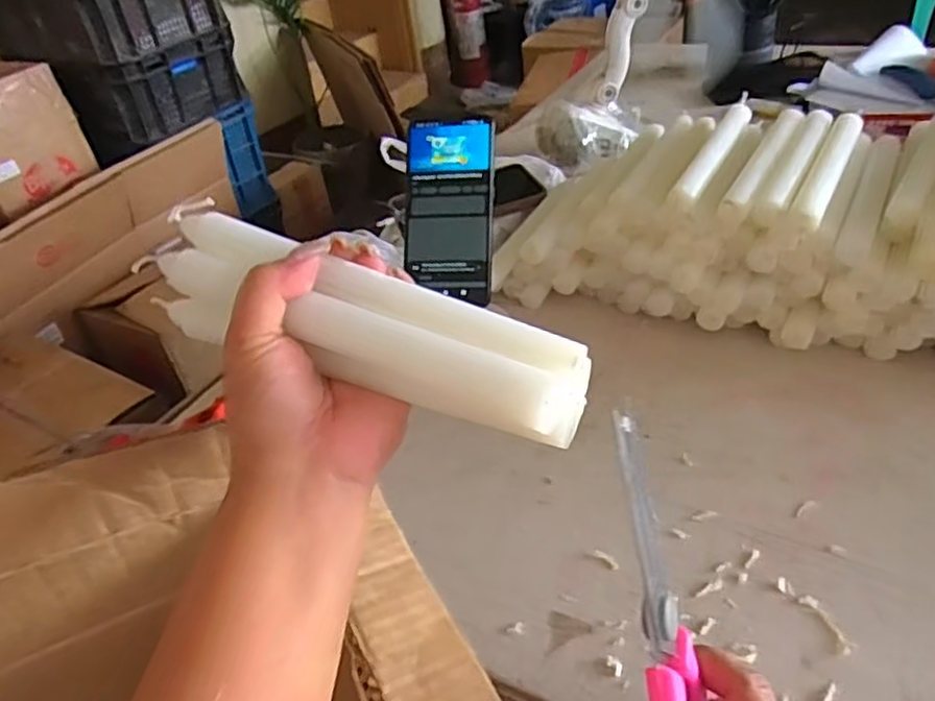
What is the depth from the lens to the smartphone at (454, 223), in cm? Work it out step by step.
Edge pixels: (452, 120), (446, 296)
Real span parallel to the image plane ≈ 14.9 cm
Span in the image = √((452 − 446)² + (296 − 120)²) = 176 px
Focal length ≈ 710 px
Depth = focal length × real span / span in the image = 710 × 14.9 / 176 = 60.1 cm
